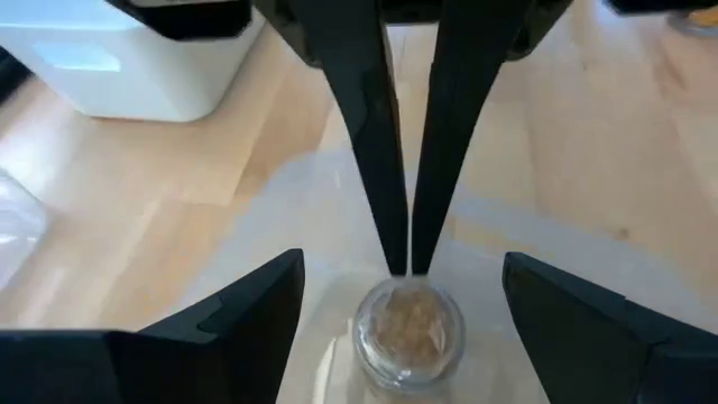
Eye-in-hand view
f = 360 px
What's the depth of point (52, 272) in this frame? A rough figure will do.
The depth is 22cm.
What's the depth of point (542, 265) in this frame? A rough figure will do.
The depth is 9cm.
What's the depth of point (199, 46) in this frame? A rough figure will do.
The depth is 25cm.
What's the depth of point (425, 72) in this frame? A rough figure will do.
The depth is 29cm.
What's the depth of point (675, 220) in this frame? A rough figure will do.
The depth is 20cm.
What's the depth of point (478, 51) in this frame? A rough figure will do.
The depth is 8cm.
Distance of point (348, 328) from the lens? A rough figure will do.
Looks like 18cm.
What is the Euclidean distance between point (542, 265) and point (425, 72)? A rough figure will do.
Around 23cm.
